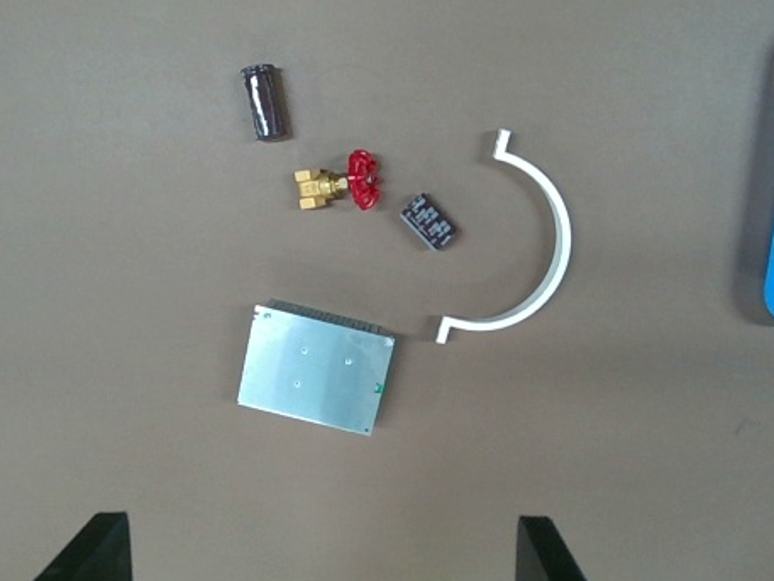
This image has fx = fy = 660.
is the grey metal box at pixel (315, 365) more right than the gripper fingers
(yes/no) No.
